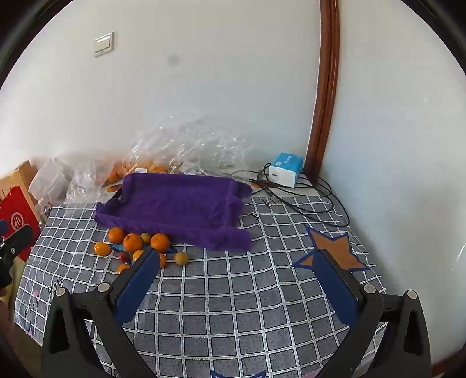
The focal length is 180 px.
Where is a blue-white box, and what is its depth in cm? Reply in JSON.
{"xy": [285, 168], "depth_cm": 52.9}
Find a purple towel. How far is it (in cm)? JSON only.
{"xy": [198, 210], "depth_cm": 43.7}
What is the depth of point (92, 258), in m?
0.287
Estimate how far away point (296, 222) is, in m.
0.424
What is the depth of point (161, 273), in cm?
29.8
